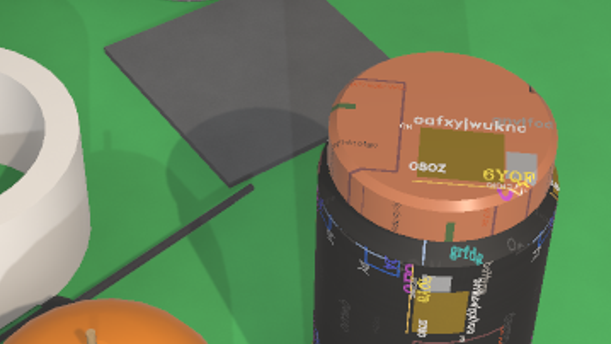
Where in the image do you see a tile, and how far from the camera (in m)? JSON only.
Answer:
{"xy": [249, 74], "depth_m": 0.611}

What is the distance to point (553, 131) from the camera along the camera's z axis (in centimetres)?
39.7

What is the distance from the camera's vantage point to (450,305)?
1.313 ft

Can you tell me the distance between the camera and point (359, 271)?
0.40 metres

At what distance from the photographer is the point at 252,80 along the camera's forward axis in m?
0.61

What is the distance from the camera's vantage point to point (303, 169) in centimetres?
57.9

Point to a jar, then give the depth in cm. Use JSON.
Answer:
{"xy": [428, 275], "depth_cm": 39.2}
